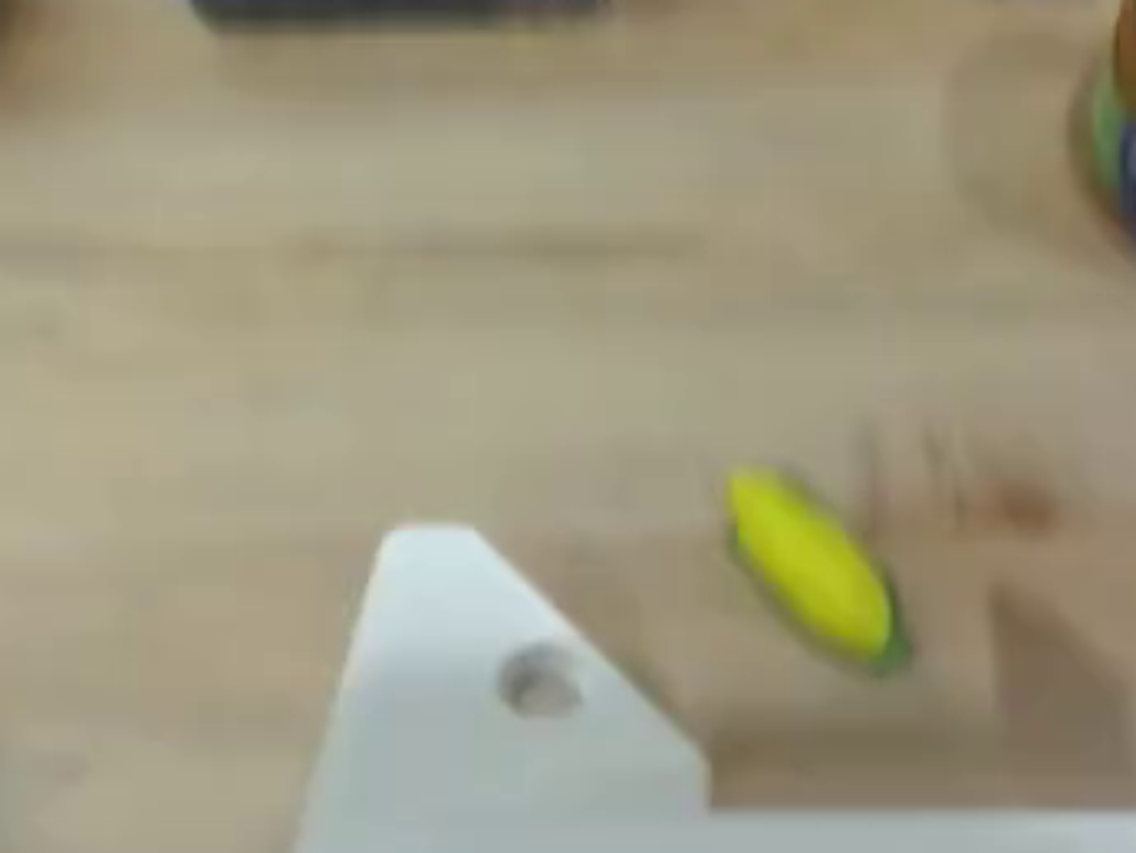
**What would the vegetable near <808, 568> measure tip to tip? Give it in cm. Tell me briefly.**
Probably 10 cm.

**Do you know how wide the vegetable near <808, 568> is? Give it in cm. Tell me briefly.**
About 4 cm.

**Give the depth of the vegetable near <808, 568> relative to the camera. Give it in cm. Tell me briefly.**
Approximately 44 cm.

